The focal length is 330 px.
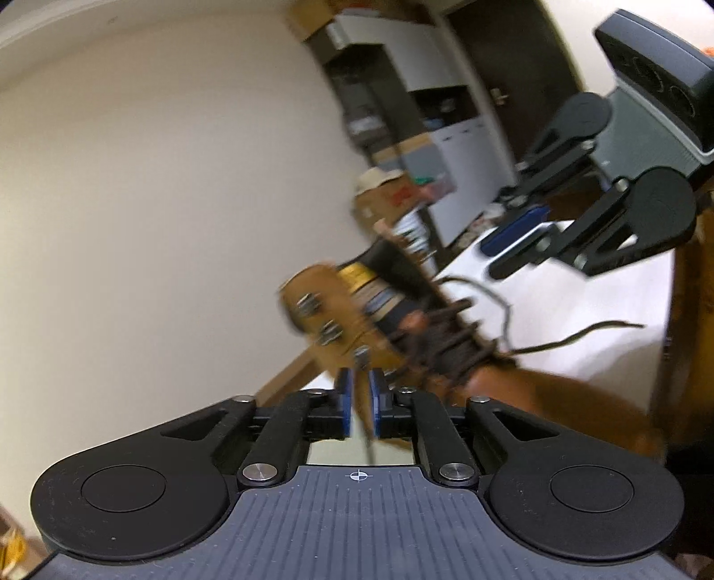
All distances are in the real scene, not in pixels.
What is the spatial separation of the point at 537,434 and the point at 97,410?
1.860m

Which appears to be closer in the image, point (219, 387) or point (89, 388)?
point (89, 388)

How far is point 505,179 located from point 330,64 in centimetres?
202.0

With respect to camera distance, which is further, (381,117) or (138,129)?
(381,117)

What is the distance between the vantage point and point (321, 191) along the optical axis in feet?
6.678

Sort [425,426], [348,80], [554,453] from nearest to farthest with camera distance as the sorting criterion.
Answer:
1. [554,453]
2. [425,426]
3. [348,80]

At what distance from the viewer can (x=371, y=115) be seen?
2.213 meters

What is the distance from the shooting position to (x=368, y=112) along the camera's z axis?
219.7 cm

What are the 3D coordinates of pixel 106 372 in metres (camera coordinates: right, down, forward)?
(-1.227, 0.389, 1.282)

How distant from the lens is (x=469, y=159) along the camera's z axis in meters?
2.582

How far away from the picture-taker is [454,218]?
240.9 cm

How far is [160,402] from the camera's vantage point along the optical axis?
4.767ft

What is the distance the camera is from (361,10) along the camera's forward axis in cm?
195.9

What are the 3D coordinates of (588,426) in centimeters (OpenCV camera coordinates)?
(14.4, 8.3, 15.9)

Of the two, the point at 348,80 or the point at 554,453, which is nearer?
the point at 554,453

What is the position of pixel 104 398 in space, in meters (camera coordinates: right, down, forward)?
(-1.254, 0.523, 1.263)

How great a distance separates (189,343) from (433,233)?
1.693 m

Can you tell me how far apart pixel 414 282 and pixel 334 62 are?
2.546 m

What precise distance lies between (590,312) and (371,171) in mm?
1997

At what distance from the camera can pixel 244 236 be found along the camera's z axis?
1736mm

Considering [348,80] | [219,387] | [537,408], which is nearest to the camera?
[537,408]

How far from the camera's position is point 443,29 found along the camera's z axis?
8.577ft

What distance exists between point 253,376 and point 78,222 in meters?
1.263
